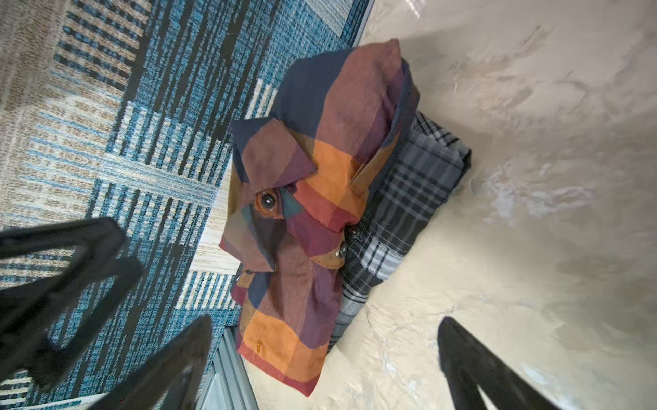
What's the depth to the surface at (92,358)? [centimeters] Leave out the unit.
35.2
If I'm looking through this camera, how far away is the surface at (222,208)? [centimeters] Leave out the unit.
39.6
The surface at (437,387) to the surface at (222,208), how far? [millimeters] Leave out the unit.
363
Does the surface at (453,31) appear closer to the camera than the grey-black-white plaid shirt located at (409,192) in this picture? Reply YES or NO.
NO
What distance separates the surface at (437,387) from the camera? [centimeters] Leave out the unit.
17.3
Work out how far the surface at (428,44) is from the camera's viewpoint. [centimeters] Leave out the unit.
25.6
